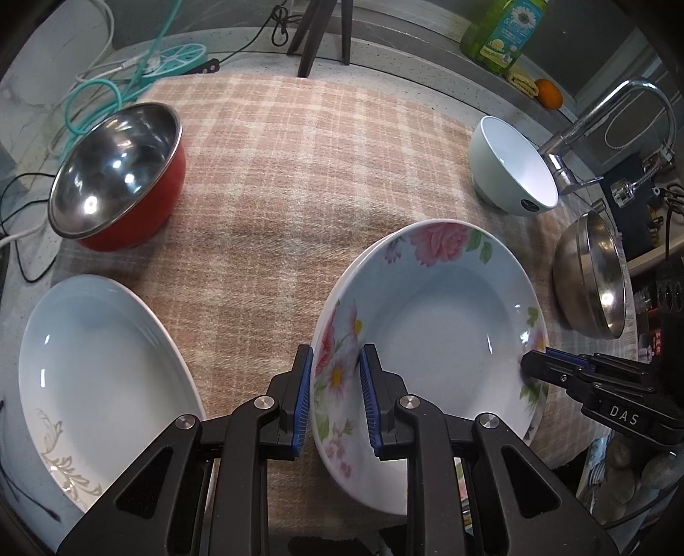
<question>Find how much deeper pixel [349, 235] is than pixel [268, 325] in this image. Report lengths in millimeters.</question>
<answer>26 mm</answer>
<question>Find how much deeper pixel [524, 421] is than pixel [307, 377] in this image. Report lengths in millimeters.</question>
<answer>43 mm</answer>
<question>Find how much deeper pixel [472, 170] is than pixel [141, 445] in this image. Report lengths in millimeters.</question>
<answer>98 mm</answer>
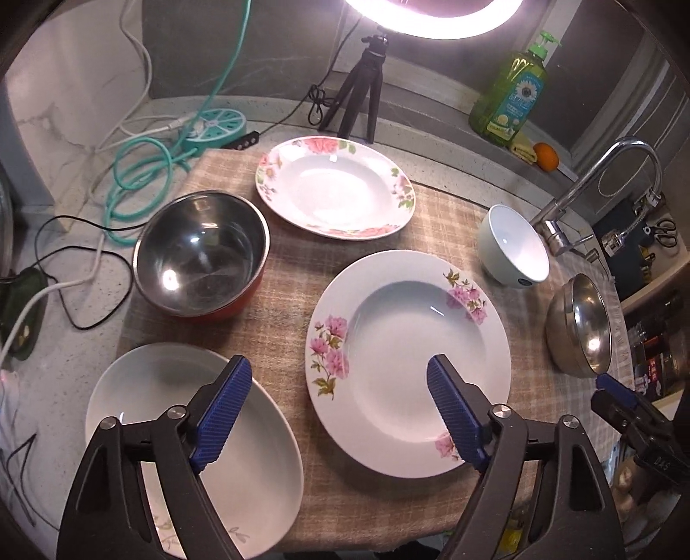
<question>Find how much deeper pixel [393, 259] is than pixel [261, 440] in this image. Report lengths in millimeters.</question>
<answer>73 mm</answer>
